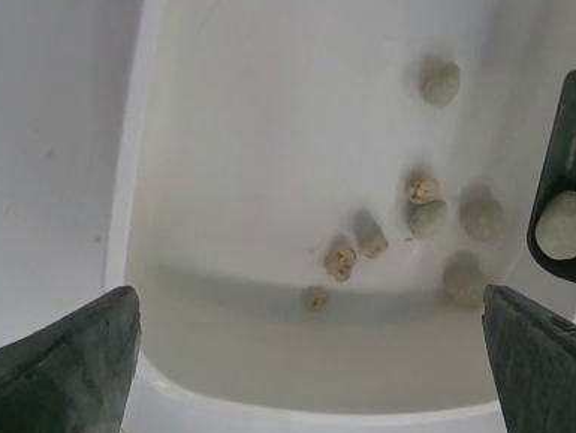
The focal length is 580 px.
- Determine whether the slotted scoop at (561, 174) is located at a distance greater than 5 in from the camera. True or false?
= true
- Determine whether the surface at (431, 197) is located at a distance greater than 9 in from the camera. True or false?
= true
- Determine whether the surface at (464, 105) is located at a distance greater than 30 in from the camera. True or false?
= false
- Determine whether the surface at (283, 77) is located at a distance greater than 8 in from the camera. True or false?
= true
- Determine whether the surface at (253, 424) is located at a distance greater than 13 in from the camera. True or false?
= true
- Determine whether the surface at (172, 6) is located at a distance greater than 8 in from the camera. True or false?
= true
